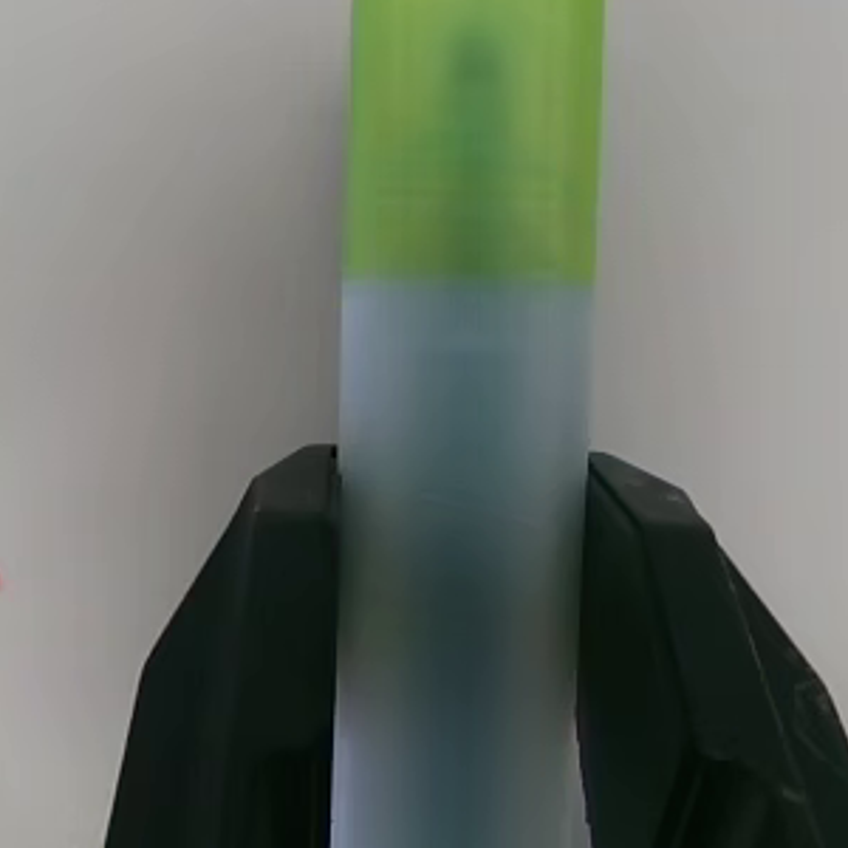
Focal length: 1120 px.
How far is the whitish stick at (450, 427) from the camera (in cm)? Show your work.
True span ≈ 2.4 cm
Opposite edges: (341, 423), (587, 433)
Apparent span = √((587 - 341)² + (433 - 423)²) = 246 px
Distance from the camera = focal length · true span / apparent span = 1120 · 2.4 / 246 = 10.9 cm
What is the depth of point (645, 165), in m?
0.153
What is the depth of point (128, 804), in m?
0.075
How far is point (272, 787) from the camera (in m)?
0.076
